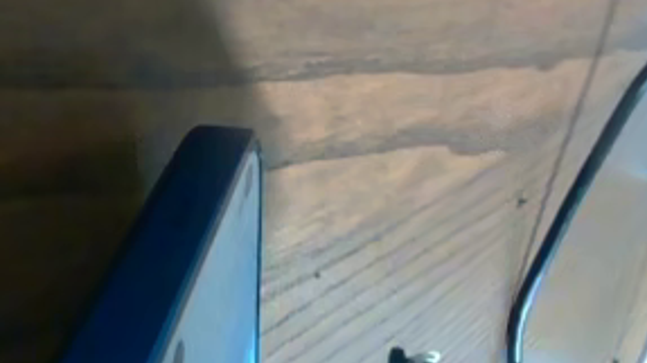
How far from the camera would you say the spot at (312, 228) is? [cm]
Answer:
12.6 centimetres
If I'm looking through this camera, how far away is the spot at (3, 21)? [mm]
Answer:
68 millimetres
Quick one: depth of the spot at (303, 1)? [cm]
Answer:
10.5 centimetres
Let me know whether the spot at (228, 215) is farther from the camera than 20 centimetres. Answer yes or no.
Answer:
No
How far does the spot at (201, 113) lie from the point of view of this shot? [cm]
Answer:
9.5 centimetres
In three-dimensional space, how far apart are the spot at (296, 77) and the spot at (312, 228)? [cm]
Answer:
2.9 centimetres
